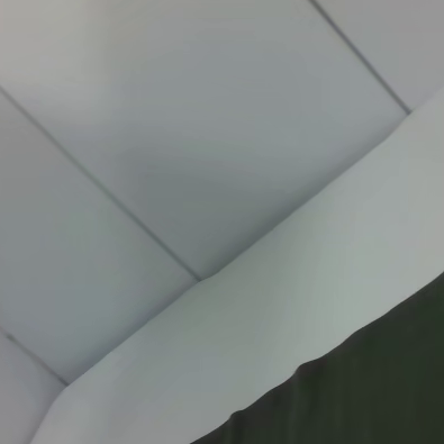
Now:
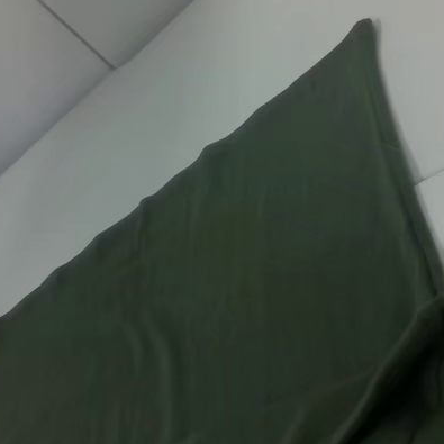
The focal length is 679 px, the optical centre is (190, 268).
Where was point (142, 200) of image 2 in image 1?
[232, 414]
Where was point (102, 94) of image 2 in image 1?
[188, 303]
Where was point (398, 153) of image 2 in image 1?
out of view
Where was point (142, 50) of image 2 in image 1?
[228, 264]
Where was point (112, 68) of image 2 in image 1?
[198, 279]
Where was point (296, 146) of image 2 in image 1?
[401, 375]
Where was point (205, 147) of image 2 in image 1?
[300, 366]
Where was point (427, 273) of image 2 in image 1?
out of view
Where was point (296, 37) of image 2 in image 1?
[390, 265]
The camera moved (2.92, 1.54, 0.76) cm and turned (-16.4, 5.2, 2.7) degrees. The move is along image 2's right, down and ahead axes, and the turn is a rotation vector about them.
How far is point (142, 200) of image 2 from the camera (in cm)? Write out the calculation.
In image 1: (232, 414)
Lens distortion: small
Without the rotation = (232, 414) rotated by (16.4, -5.2, -2.7) degrees = (172, 217)
Disparity in x = 172 - 142 = 30 px
Pixels from centre = 172 - 190 = -18 px
Depth = (focal length × move right - pixels from centre × move ahead) / disparity = (679 × 2.92 - (-18) × 0.76) / 30 = (1982.68 - (-13.68)) / 30 = 1996.36 / 30 = 66.5 cm
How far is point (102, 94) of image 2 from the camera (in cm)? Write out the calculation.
In image 1: (188, 303)
Lens distortion: small
Without the rotation = (188, 303) rotated by (16.4, -5.2, -2.7) degrees = (122, 107)
Disparity in x = 122 - 102 = 20 px
Pixels from centre = 122 - 190 = -68 px
Depth = (focal length × move right - pixels from centre × move ahead) / disparity = (679 × 2.92 - (-68) × 0.76) / 20 = (1982.68 - (-51.68)) / 20 = 2034.36 / 20 = 101.7 cm
